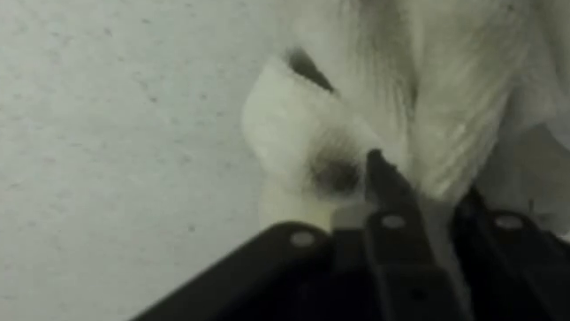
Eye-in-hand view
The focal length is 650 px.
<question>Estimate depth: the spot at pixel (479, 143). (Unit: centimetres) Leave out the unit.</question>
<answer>14.8</answer>
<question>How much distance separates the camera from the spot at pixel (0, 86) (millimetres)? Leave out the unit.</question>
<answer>252</answer>
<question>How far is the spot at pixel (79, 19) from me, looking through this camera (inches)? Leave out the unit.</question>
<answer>9.0</answer>
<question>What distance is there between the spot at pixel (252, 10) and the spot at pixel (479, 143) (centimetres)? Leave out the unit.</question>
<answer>10.2</answer>
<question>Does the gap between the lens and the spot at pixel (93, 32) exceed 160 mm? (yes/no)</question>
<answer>Yes.</answer>
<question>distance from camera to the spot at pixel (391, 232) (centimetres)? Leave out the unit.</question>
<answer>12.6</answer>
